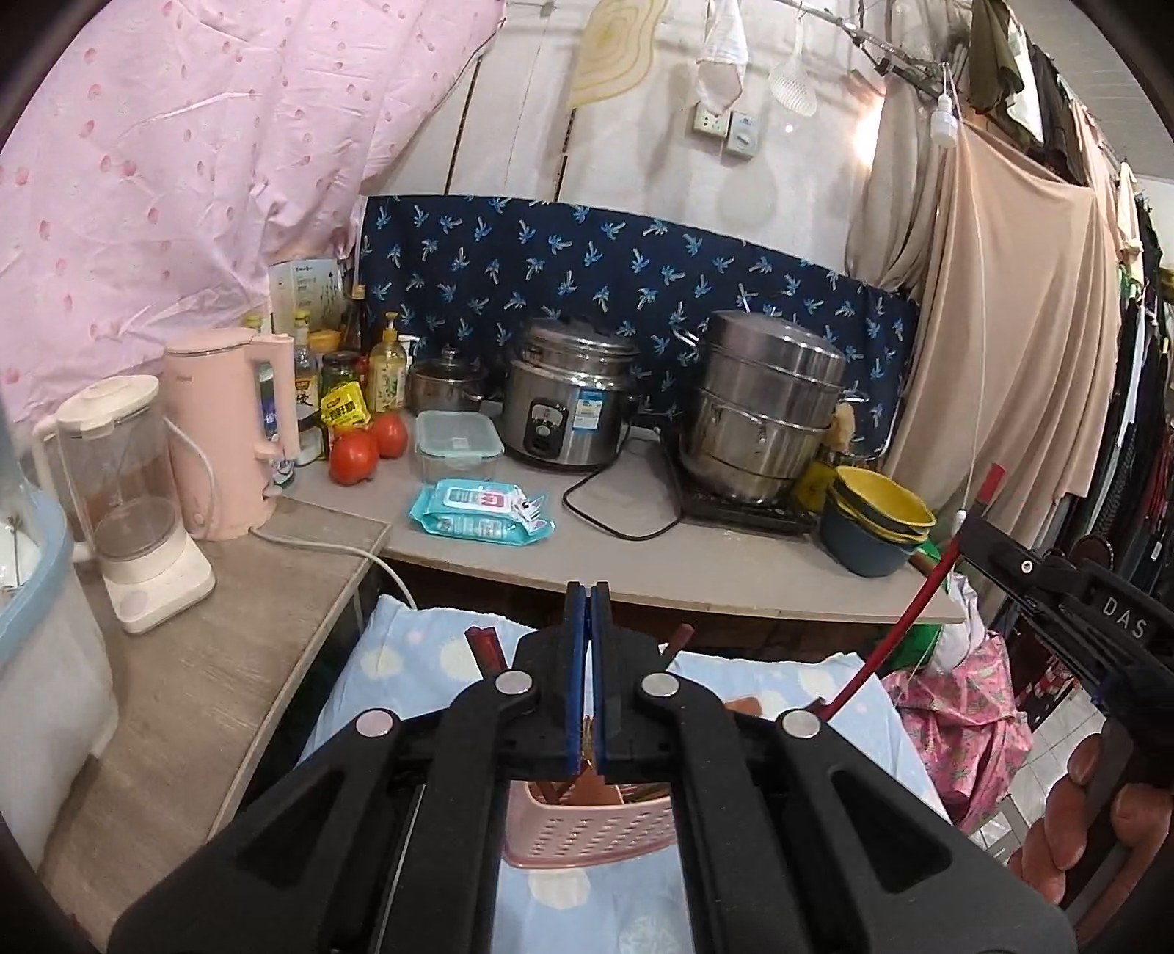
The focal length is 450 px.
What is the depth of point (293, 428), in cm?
44.9
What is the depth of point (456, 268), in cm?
94.8
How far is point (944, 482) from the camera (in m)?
0.974
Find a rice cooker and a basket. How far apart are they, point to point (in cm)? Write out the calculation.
Rice cooker: at (573, 404), depth ≈ 77.9 cm
Basket: at (588, 830), depth ≈ 22.1 cm
Offset across the image ≈ 34.9 cm
Depth offset = 77.9 − 22.1 = 55.8 cm
Straight-line distance = √(offset across the image² + depth offset²) = √(34.9² + 55.8²) = 65.8 cm
